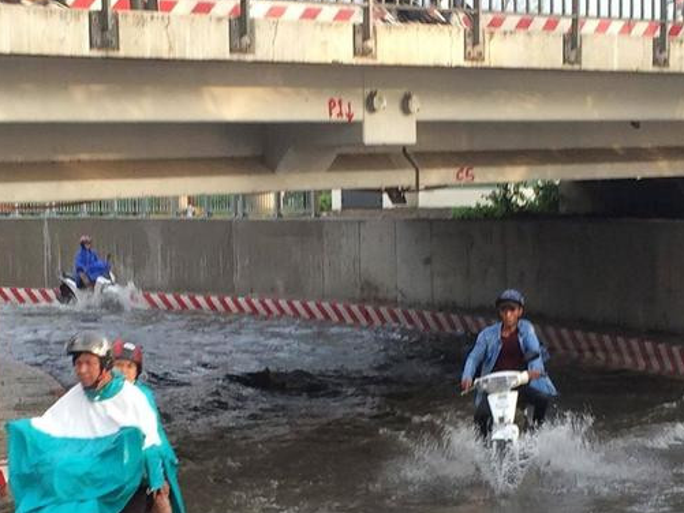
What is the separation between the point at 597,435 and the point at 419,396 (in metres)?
5.51

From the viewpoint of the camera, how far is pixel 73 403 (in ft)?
33.5

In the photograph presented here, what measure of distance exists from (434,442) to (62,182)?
15.8 feet

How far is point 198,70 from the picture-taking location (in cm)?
1960

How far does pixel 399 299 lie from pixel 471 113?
13944 millimetres

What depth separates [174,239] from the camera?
41982mm

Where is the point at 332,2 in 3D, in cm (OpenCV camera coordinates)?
(-10, -271, 2061)

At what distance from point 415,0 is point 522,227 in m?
11.8

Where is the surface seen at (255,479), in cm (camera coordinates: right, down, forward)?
(-75, 194, 1653)

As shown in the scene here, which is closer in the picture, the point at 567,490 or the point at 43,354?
the point at 567,490

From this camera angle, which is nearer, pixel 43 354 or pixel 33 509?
pixel 33 509

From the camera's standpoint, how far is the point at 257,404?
23.3 metres

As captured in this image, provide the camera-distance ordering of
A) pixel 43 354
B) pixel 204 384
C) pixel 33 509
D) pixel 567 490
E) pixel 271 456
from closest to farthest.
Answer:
pixel 33 509
pixel 567 490
pixel 271 456
pixel 204 384
pixel 43 354

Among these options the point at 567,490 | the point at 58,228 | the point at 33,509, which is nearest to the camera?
the point at 33,509

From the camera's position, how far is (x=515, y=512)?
13.8 metres

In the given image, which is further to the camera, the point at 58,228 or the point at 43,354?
the point at 58,228

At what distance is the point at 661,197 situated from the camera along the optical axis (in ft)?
103

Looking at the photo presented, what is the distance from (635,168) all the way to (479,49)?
5724mm

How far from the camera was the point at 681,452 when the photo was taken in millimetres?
17085

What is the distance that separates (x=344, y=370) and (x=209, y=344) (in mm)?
5450

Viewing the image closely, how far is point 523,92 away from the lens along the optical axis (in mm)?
23059

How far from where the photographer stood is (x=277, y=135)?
22030 mm

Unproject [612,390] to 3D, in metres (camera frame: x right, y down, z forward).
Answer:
(3.32, 1.65, 23.36)
